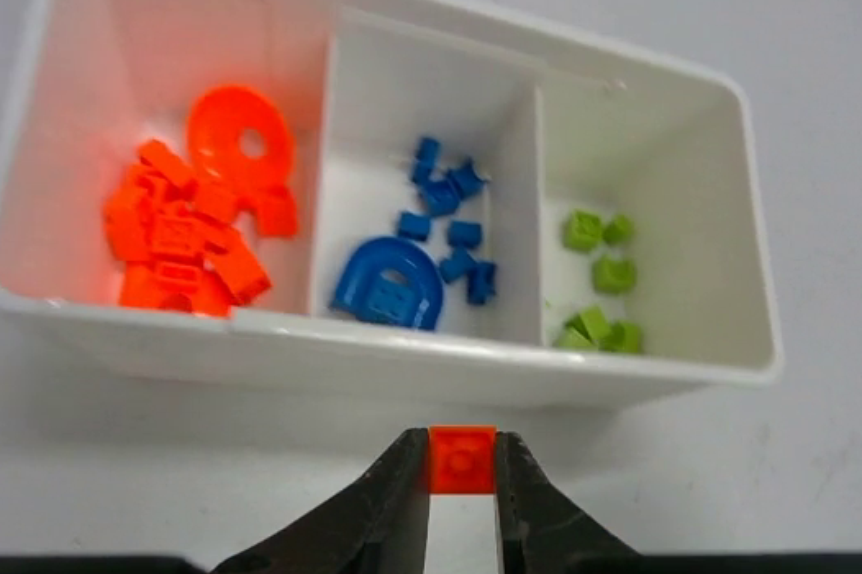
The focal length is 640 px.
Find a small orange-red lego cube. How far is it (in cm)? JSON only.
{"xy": [462, 448], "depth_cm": 14.6}
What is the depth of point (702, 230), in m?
0.291
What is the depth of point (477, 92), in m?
0.280
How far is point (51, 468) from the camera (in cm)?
23.7
